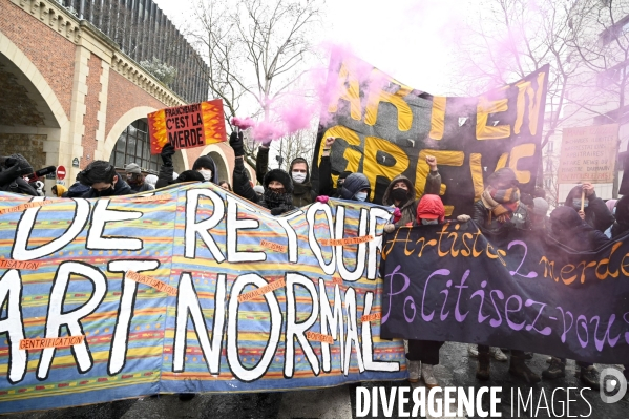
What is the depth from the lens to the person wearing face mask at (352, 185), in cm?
366.8
